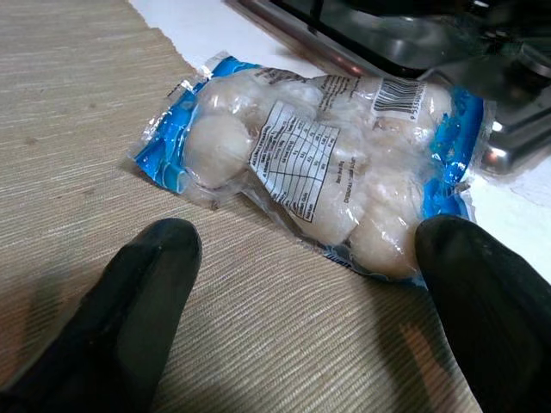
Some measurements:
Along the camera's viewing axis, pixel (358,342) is 95 mm out.
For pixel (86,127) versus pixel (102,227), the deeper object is pixel (86,127).
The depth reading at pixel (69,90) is 161 mm.
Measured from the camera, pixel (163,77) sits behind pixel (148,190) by 54 mm.
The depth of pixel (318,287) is 106 mm.
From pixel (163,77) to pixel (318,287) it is 137 mm.
